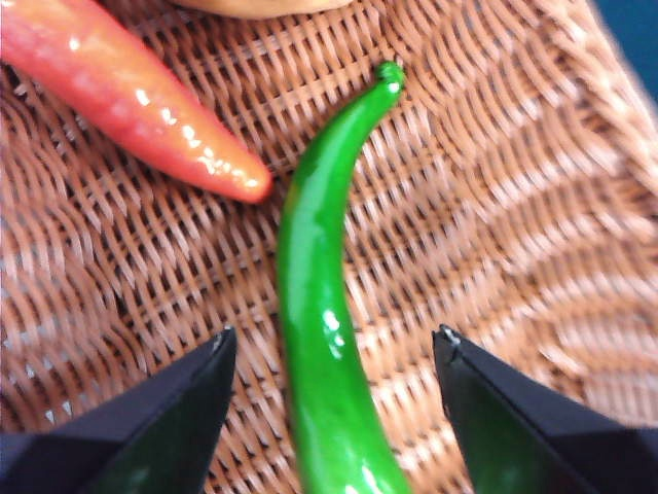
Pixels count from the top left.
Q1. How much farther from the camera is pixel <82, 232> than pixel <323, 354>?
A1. The gap is 0.9 inches.

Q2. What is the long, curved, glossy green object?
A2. A green chilli pepper

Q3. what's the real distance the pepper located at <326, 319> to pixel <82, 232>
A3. It's about 3.6 inches.

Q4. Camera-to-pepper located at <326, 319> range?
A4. 5.6 inches.

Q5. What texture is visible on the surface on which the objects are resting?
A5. The surface has a woven, wicker-like texture of interlaced strands.

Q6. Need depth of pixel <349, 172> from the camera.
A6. Roughly 6.2 inches from the viewpoint.

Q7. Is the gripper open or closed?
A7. The gripper is open.

